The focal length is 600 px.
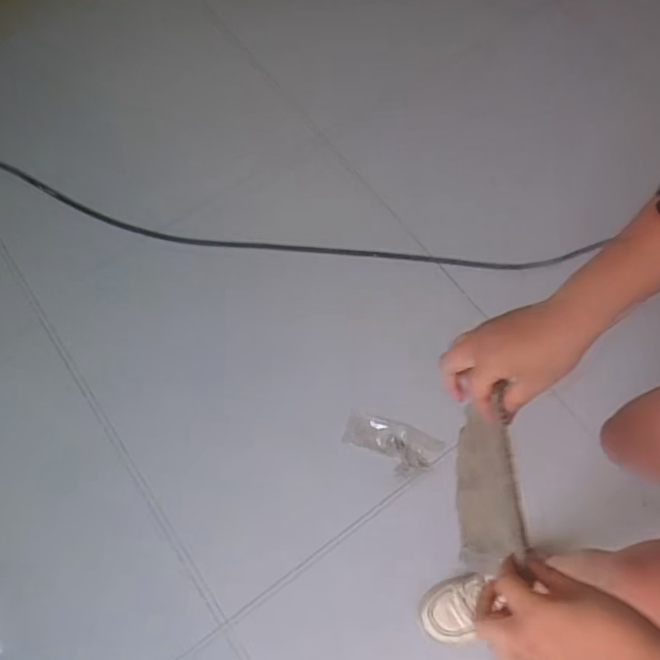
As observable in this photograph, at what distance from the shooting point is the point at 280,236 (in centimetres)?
139.5

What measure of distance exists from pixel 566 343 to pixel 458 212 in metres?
0.92

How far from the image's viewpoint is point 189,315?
152.0 cm

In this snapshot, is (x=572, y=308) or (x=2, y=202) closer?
(x=572, y=308)

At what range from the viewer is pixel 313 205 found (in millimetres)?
1356

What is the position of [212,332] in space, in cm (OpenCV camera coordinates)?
(-30.1, 0.7, 154.1)

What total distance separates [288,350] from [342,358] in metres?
0.15

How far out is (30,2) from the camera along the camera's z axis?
1.38 metres

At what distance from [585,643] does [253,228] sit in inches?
44.93

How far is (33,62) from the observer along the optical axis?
1.46 m

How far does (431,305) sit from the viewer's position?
151.4cm

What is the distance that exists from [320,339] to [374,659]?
745 mm

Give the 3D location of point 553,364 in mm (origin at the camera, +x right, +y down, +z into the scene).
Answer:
(177, 28, 477)

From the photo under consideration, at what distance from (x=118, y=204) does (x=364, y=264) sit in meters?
0.61

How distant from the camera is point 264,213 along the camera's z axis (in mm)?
1382

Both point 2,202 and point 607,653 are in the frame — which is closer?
point 607,653

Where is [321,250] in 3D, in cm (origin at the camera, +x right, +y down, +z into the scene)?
(-2.0, -18.7, 141.5)

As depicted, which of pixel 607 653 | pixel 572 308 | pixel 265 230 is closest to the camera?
pixel 607 653

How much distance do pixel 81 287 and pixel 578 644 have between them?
138.4 centimetres

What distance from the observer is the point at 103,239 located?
1.46m

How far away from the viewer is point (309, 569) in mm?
1203

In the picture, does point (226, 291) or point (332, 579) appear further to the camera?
point (226, 291)

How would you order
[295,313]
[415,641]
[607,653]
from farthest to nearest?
[295,313], [415,641], [607,653]
